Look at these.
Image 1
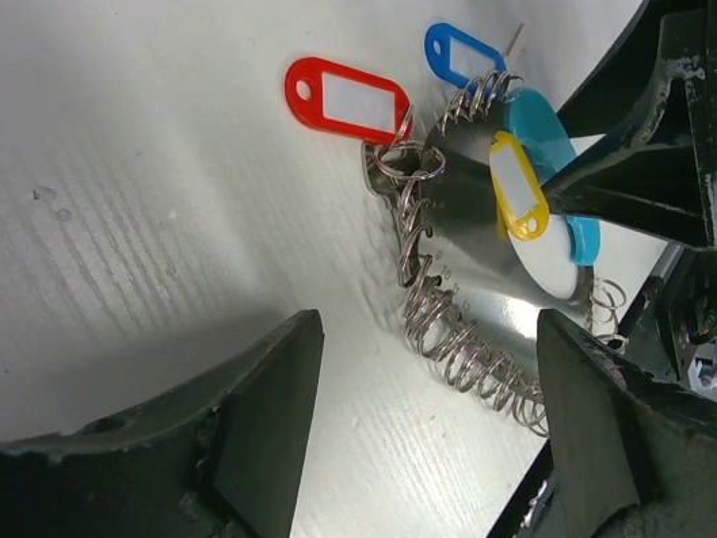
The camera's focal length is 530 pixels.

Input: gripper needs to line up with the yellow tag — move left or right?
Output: Right
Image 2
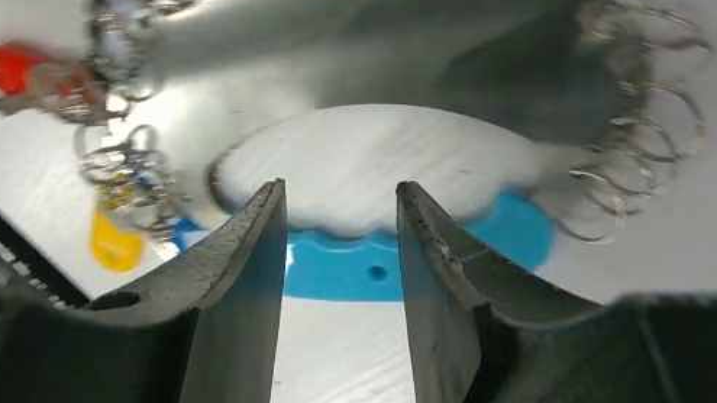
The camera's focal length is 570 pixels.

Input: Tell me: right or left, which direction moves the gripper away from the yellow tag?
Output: Right
